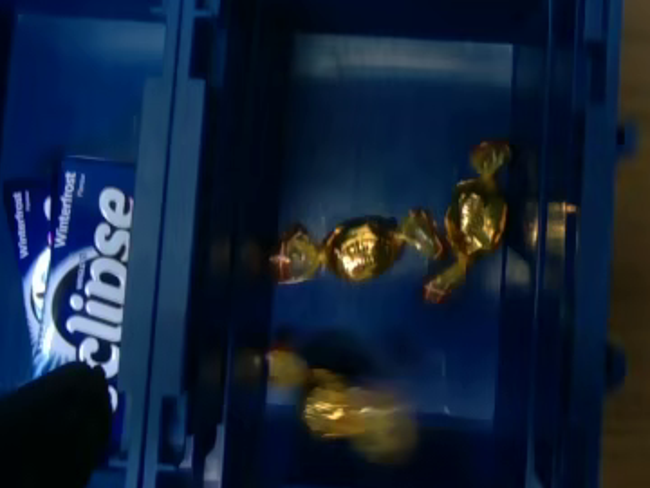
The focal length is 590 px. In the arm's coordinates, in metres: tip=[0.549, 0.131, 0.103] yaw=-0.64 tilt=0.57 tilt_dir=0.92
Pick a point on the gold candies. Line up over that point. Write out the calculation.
Gold candies: at (378, 246)
Spot straight below the gripper: (390, 295)
Gap right in the image: about -0.005 m
Gap up in the image: about 0.018 m
Image right, in the arm's axes = (cos(yaw), sin(yaw)) = (cos(-0.64), sin(-0.64)) = (0.802, -0.597)
Image up, in the arm's axes = (-sin(yaw), cos(yaw)) = (0.597, 0.802)
Move = gap right * image right + gap up * image up = -0.005 * (0.802, -0.597) + 0.018 * (0.597, 0.802) = (0.007, 0.017) m
Goal = tip + move = (0.549, 0.131) + (0.007, 0.017) = (0.556, 0.148) m
Distance to move = sqrt(0.007^2 + 0.017^2) = 0.018 m
Lined up before moving (within 0.02 m)? 0.018 < 0.02, so yes
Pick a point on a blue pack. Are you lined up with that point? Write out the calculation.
Blue pack: at (78, 281)
Spot straight below the gripper: (390, 295)
Gap right in the image: about -0.085 m
Gap up in the image: about 0.007 m
Image right, in the arm's axes = (cos(yaw), sin(yaw)) = (cos(-0.64), sin(-0.64)) = (0.802, -0.597)
Image up, in the arm's axes = (-sin(yaw), cos(yaw)) = (0.597, 0.802)
Move = gap right * image right + gap up * image up = -0.085 * (0.802, -0.597) + 0.007 * (0.597, 0.802) = (-0.064, 0.056) m
Goal = tip + move = (0.549, 0.131) + (-0.064, 0.056) = (0.485, 0.187) m
Distance to move = sqrt((-0.064)^2 + 0.056^2) = 0.085 m
Lined up (within 0.02 m)? 0.085 >= 0.02, so no
